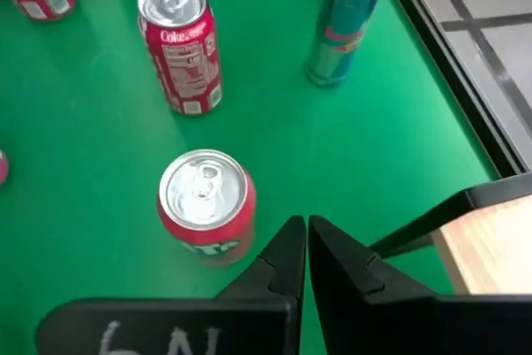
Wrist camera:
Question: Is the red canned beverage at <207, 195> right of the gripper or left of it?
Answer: Left, I think.

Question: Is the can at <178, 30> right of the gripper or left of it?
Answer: Left, I think.

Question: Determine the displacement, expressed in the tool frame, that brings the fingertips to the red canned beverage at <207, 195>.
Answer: Move 5.6 cm left, 2.6 cm down and 8.8 cm forward.

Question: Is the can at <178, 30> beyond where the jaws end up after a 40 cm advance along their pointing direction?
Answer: No.

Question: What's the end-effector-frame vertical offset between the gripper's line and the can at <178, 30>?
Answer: It's 7.5 cm up.

